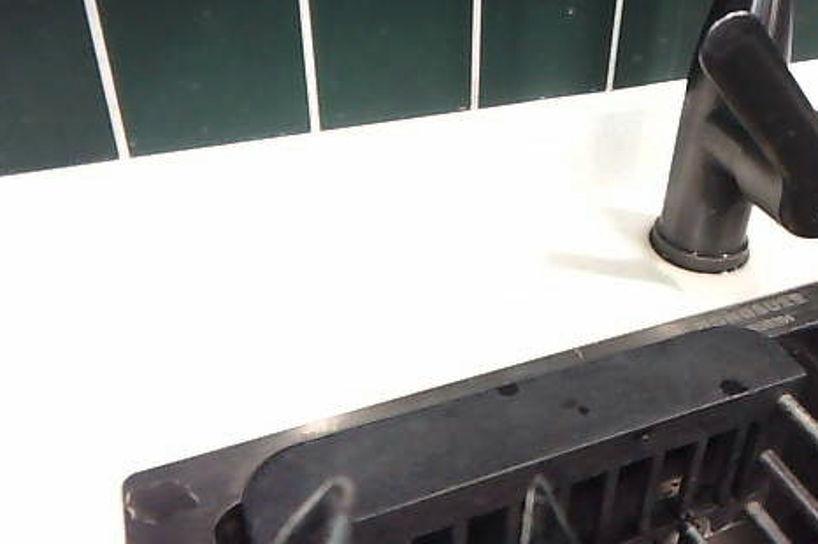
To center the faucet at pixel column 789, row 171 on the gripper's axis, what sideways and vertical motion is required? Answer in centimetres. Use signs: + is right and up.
[10.6, -5.3]
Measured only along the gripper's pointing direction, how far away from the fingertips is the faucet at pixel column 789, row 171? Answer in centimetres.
19.3
